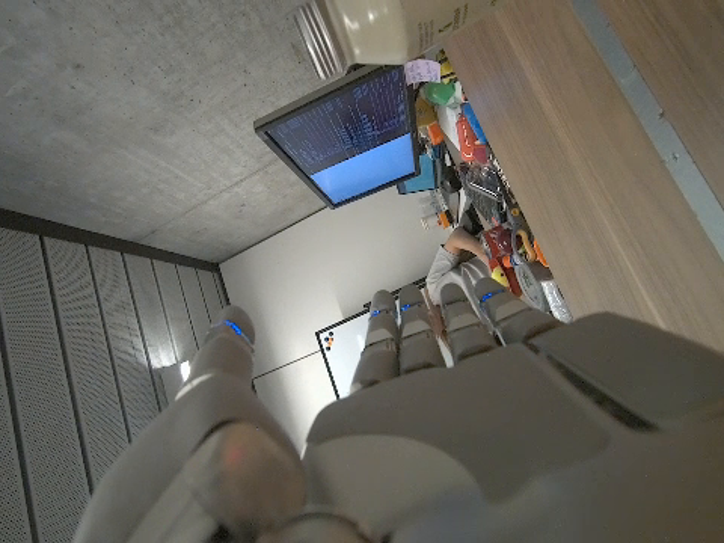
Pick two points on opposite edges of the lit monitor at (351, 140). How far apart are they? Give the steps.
Physical span: about 37.1 cm
Edge pixels: (296, 172), (414, 105)
Apparent span = sqrt((414 - 296)^2 + (172 - 105)^2) = 136 px
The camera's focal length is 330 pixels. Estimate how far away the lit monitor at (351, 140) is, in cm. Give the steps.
Distance = focal length * physical span / apparent span = 330 * 37.1 / 136 = 90.0 cm
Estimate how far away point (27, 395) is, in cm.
120.5
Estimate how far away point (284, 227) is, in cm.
251.7
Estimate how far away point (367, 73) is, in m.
0.708
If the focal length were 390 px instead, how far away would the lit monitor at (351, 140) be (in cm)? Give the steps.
Distance = focal length * physical span / apparent span = 390 * 37.1 / 136 = 106.4 cm
